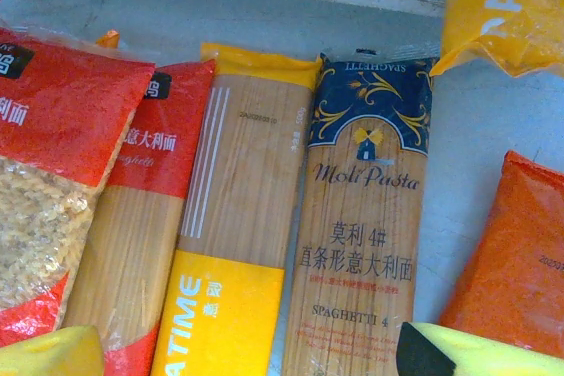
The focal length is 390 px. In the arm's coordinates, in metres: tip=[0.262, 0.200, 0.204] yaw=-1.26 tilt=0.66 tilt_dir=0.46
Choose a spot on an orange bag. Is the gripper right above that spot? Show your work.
Orange bag: pixel (511, 292)
Where the gripper would land: (281, 298)
Offset right in the image ≈ 0.134 m
Offset up in the image ≈ 0.003 m
Image right, in the arm's axes = (cos(yaw), sin(yaw)) = (cos(-1.26), sin(-1.26)) = (0.306, -0.952)
Image up, in the arm's axes = (-sin(yaw), cos(yaw)) = (0.952, 0.306)
Move = offset right * image right + offset up * image up = 0.134 * (0.306, -0.952) + 0.003 * (0.952, 0.306) = (0.044, -0.127) m
Goal = tip + move = (0.262, 0.200) + (0.044, -0.127) = (0.306, 0.073) m
Distance to move = sqrt(0.044^2 + (-0.127)^2) = 0.134 m
Lined up (within 0.02 m)? 0.134 >= 0.02, so no
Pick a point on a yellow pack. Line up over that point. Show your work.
Yellow pack: pixel (506, 10)
Where the gripper would land: (281, 298)
Offset right in the image ≈ 0.114 m
Offset up in the image ≈ 0.137 m
Image right, in the arm's axes = (cos(yaw), sin(yaw)) = (cos(-1.26), sin(-1.26)) = (0.306, -0.952)
Image up, in the arm's axes = (-sin(yaw), cos(yaw)) = (0.952, 0.306)
Move = offset right * image right + offset up * image up = 0.114 * (0.306, -0.952) + 0.137 * (0.952, 0.306) = (0.165, -0.067) m
Goal = tip + move = (0.262, 0.200) + (0.165, -0.067) = (0.427, 0.133) m
Distance to move = sqrt(0.165^2 + (-0.067)^2) = 0.178 m
Lined up before moving (within 0.02 m)? 0.178 >= 0.02, so no
